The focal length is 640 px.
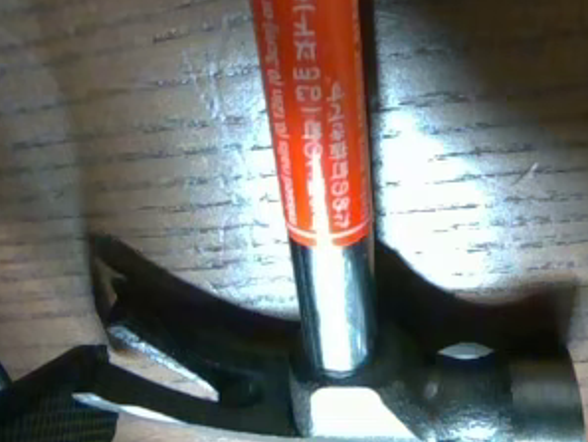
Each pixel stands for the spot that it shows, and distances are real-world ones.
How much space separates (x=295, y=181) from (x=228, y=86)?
0.015m

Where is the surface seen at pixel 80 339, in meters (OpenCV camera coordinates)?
(-0.033, 0.019, 0.109)

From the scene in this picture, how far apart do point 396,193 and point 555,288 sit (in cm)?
2.7

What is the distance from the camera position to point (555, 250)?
0.081m

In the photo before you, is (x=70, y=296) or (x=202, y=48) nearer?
(x=202, y=48)

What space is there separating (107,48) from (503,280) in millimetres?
58

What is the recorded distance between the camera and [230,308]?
9.8 cm

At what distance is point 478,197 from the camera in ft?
0.255

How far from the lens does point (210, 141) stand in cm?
8.0

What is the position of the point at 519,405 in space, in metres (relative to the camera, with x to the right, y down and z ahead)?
(0.029, 0.024, 0.082)

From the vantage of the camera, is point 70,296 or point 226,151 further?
point 70,296

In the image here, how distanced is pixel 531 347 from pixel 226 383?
0.044 meters

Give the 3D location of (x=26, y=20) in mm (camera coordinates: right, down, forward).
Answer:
(-30, -22, 74)

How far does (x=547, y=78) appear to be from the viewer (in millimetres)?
66

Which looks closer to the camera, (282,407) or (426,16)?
(426,16)

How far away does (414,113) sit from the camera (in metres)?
0.072

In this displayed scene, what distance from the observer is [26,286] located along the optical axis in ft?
0.337

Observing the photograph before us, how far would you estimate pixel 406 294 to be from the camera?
0.090 m

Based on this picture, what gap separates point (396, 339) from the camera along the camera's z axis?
0.085 meters

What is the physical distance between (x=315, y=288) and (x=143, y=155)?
2.8 centimetres

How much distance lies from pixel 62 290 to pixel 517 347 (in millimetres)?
68
